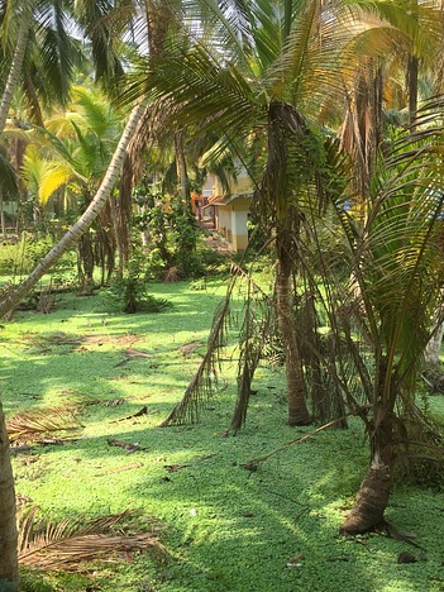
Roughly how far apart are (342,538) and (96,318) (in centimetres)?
891

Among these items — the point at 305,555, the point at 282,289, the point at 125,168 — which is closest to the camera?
the point at 305,555

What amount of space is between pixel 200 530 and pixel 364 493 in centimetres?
105

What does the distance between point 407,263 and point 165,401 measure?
3.88 metres

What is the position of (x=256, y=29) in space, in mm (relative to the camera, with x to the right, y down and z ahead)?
(313, -2418, 5506)

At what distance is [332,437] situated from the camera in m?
5.27

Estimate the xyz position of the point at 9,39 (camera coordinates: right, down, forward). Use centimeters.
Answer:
(-241, -290, 697)

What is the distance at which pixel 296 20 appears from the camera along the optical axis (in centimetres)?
463

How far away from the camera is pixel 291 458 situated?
15.8 ft

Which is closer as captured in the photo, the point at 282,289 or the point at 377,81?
the point at 282,289

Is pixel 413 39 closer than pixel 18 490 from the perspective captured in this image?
No

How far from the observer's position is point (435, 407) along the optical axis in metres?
5.91

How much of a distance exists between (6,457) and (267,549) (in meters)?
1.77

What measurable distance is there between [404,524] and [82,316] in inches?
367

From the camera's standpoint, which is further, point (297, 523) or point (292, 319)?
point (292, 319)

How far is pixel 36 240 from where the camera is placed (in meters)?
17.8

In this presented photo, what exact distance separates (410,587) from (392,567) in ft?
0.65

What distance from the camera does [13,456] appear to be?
201 inches

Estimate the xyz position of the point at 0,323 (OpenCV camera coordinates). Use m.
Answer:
(-4.10, 0.51, 11.29)

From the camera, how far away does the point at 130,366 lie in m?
8.03

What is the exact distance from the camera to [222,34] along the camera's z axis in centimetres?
546

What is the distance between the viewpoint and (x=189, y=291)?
14623 millimetres

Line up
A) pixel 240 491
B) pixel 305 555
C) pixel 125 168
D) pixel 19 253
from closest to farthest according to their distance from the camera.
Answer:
pixel 305 555
pixel 240 491
pixel 125 168
pixel 19 253
